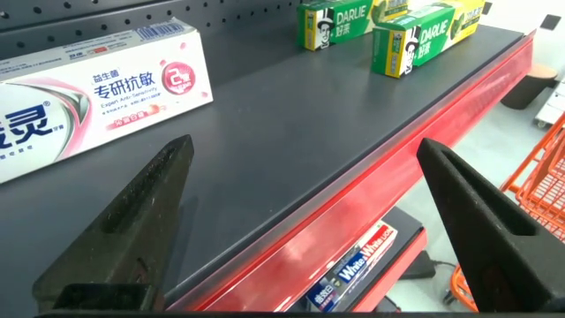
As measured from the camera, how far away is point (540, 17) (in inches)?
71.31

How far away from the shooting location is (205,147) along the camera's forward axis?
21.7 cm

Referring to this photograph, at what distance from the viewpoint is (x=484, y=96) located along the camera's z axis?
0.30 meters

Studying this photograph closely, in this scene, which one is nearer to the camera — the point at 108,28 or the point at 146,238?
the point at 146,238

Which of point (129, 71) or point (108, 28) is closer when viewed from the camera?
point (129, 71)

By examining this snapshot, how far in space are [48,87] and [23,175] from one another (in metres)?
0.07

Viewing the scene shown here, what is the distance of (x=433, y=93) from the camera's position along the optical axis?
0.26 meters

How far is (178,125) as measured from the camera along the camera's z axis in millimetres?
242

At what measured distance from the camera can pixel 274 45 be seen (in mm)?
356

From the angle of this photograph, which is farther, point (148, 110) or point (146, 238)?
point (148, 110)

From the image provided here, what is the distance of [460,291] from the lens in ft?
3.16

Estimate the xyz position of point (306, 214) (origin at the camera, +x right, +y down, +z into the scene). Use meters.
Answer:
(0.016, 0.032, 0.181)

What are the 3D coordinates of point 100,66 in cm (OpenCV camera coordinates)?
(-13.3, -7.1, 20.9)

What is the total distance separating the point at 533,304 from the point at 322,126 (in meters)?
0.17

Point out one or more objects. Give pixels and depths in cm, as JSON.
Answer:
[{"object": "dark shelf", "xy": [292, 150], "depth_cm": 20.7}]

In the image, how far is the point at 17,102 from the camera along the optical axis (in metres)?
0.19

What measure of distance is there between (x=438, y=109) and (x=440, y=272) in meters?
1.04

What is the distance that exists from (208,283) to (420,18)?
302mm
